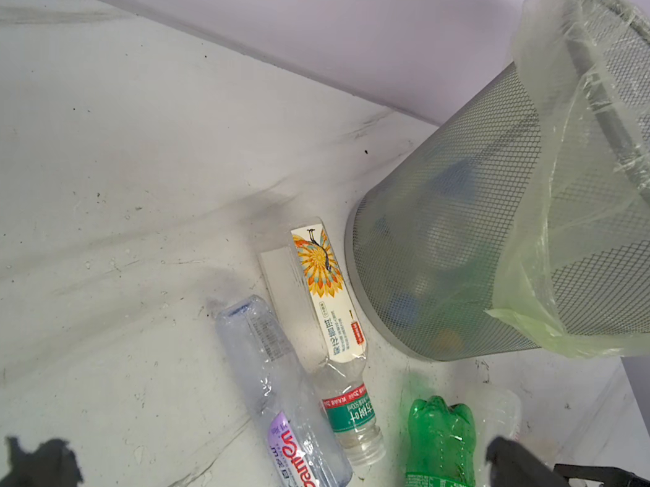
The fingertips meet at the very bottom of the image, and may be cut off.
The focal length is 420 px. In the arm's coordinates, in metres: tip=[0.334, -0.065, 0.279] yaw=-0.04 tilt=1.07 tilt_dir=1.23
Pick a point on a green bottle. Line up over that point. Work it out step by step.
Green bottle: at (439, 474)
Spot straight below the gripper: (114, 478)
Offset right in the image ~ 0.265 m
Offset up in the image ~ 0.003 m
Image right, in the arm's axes = (cos(yaw), sin(yaw)) = (cos(-0.04), sin(-0.04)) = (0.999, -0.040)
Image up, in the arm's axes = (-sin(yaw), cos(yaw)) = (0.040, 0.999)
Move = offset right * image right + offset up * image up = 0.265 * (0.999, -0.040) + 0.003 * (0.040, 0.999) = (0.265, -0.008) m
New position = tip + move = (0.334, -0.065) + (0.265, -0.008) = (0.599, -0.073) m
Distance to move = sqrt(0.265**2 + (-0.008)**2) = 0.265 m
Lined up to begin with (within 0.02 m)? 0.265 >= 0.02, so no
